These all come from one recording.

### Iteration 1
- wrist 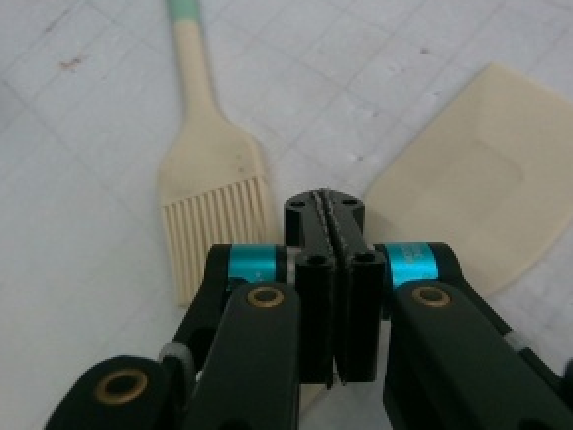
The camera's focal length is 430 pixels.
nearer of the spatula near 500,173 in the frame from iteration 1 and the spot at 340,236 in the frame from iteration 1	spot at 340,236 in the frame from iteration 1

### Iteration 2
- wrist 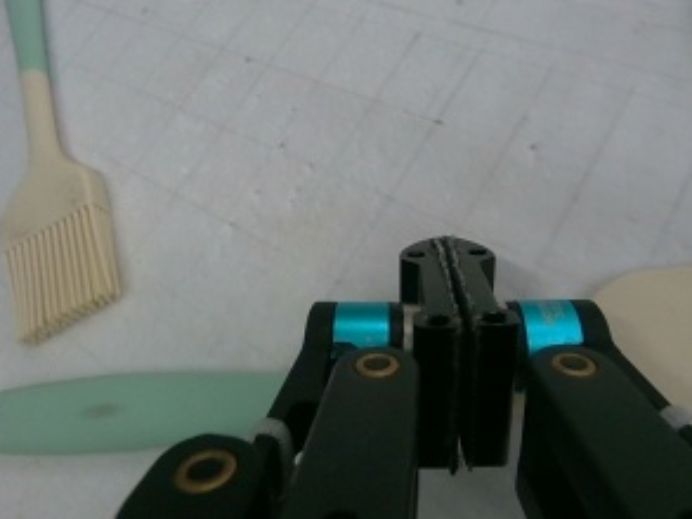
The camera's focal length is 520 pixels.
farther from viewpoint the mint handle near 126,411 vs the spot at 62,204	spot at 62,204

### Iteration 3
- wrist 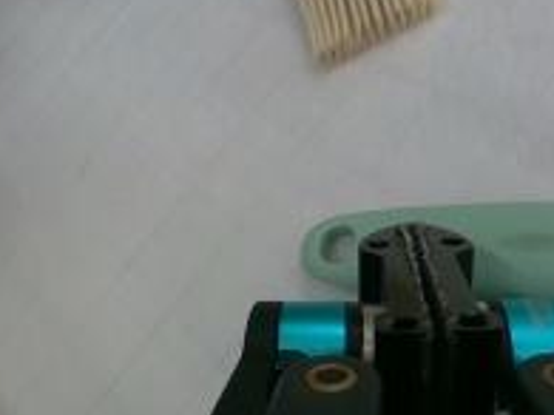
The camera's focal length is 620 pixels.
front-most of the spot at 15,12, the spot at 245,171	spot at 245,171

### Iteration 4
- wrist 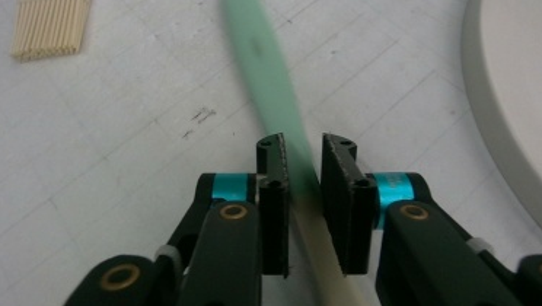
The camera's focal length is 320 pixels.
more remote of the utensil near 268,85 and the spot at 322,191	utensil near 268,85

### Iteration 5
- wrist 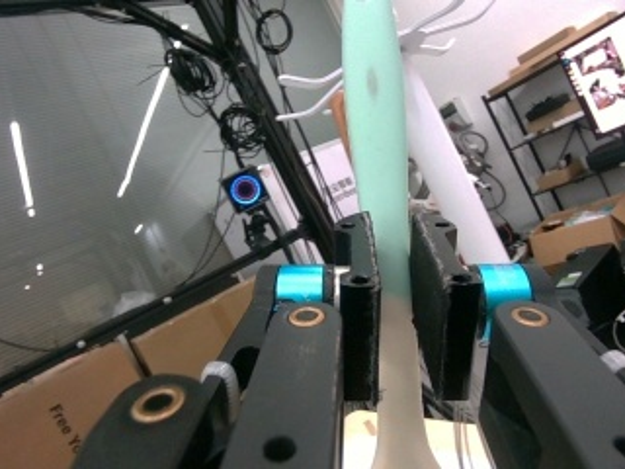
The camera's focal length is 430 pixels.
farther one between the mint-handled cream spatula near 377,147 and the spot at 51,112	spot at 51,112
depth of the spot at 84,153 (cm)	277.8
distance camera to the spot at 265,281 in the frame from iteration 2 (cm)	12.9
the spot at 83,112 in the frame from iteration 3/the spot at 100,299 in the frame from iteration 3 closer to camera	spot at 100,299 in the frame from iteration 3
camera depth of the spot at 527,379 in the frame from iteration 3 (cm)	6.3
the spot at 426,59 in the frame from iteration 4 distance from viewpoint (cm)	12.4
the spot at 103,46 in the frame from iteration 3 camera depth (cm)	20.3
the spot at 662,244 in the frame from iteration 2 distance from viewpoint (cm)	9.9
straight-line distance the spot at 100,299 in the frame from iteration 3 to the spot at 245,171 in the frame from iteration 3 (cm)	4.7
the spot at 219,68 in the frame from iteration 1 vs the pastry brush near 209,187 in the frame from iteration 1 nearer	pastry brush near 209,187 in the frame from iteration 1
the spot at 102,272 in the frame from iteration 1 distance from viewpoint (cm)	12.8
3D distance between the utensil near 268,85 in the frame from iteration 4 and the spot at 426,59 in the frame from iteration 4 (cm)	6.3
